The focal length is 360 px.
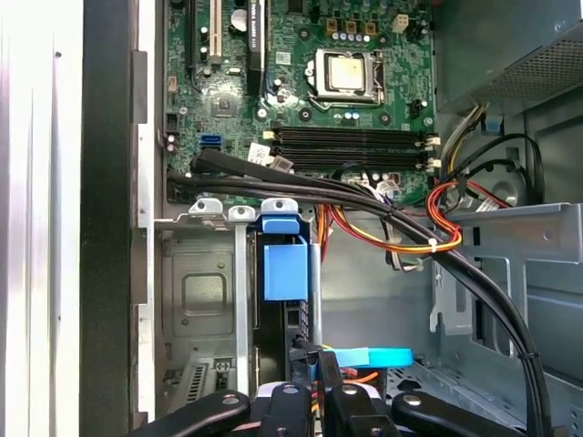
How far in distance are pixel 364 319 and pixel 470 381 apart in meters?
0.099

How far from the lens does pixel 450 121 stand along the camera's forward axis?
35.4cm

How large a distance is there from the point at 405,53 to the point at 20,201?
36.7 cm

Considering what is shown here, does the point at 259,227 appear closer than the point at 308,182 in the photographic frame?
Yes

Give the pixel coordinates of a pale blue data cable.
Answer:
(364, 356)

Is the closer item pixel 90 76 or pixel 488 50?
pixel 90 76

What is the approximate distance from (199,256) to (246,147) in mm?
102

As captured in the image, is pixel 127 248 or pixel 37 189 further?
pixel 37 189

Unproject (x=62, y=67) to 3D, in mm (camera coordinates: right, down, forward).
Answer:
(-198, -134, 307)

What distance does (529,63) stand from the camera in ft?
0.836

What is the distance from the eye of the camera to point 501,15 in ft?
0.870

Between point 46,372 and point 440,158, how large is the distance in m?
0.394

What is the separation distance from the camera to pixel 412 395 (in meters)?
0.106

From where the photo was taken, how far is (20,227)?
11.65 inches

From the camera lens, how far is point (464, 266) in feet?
0.796

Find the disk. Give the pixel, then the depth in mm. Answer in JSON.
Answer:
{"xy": [285, 270], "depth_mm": 170}

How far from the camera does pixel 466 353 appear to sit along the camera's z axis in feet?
0.984

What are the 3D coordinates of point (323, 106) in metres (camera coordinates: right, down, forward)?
(0.029, -0.105, 0.324)

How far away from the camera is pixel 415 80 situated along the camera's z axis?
34.1 centimetres
